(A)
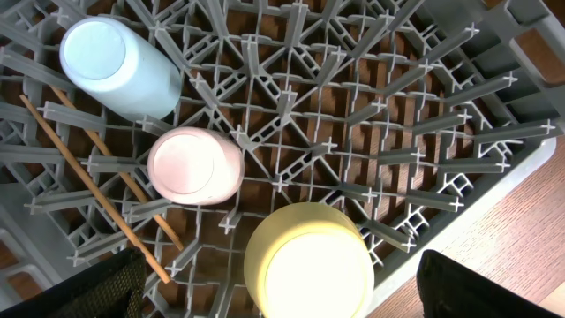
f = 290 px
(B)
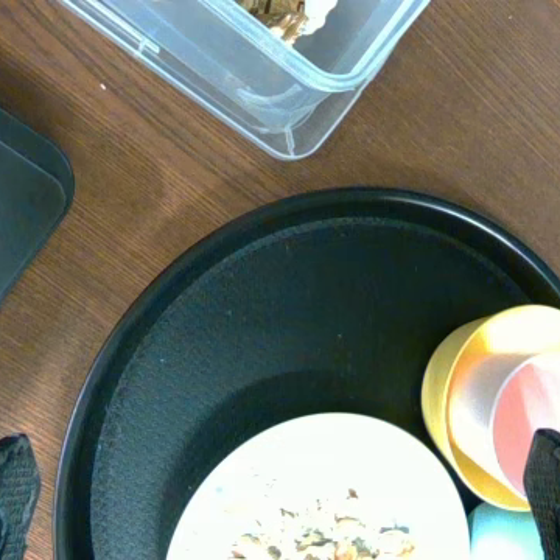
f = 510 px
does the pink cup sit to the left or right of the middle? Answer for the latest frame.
Right.
